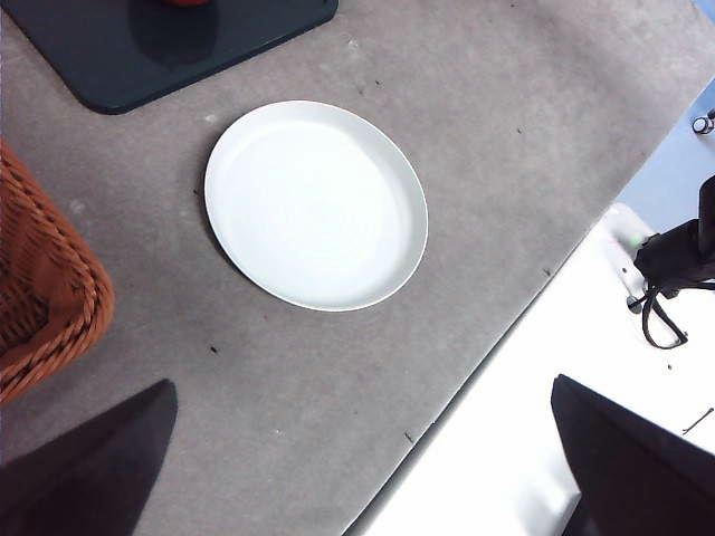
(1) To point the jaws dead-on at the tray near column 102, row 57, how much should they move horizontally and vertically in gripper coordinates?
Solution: Left: 20.4 cm, up: 8.6 cm.
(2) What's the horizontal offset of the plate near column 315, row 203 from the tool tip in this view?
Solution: Left: 4.3 cm.
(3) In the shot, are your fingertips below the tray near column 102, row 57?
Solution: Yes.
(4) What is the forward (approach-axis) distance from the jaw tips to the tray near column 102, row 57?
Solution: 32.0 cm.
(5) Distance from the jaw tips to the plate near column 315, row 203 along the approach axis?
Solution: 31.1 cm.
